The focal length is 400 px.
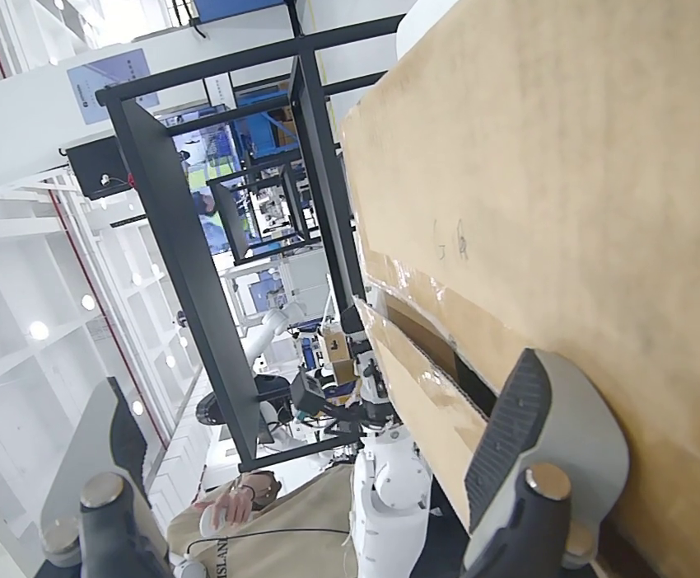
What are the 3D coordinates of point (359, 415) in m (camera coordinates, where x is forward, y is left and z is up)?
(0.519, -0.009, -0.175)

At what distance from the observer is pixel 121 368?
16.619 feet

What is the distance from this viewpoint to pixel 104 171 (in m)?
3.445

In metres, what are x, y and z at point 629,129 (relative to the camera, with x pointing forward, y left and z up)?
(0.067, -0.045, 0.026)

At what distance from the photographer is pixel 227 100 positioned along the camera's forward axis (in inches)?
134.48

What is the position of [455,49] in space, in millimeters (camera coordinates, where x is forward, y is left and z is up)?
(113, -28, 64)

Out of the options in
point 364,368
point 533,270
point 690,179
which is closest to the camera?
point 690,179

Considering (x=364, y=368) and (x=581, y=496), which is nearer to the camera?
(x=581, y=496)

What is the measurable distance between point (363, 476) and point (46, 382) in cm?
490.5

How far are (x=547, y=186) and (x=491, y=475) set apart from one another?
6.4 centimetres

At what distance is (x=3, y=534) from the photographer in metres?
2.986

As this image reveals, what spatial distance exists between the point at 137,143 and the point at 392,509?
28.84 inches

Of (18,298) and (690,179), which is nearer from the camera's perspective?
(690,179)

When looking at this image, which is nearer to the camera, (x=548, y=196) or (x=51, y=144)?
(x=548, y=196)

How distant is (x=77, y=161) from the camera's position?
3.424 metres

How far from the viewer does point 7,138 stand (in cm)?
325.6

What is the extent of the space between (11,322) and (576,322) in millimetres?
5280

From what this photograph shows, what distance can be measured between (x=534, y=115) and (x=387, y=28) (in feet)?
2.554

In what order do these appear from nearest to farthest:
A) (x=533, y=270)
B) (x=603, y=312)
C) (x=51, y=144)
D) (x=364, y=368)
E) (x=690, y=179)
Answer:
1. (x=690, y=179)
2. (x=603, y=312)
3. (x=533, y=270)
4. (x=364, y=368)
5. (x=51, y=144)

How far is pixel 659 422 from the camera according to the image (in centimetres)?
7.0

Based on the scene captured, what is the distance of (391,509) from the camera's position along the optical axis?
0.522 metres

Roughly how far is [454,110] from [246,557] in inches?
36.08

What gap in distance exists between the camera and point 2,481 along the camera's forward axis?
10.851ft
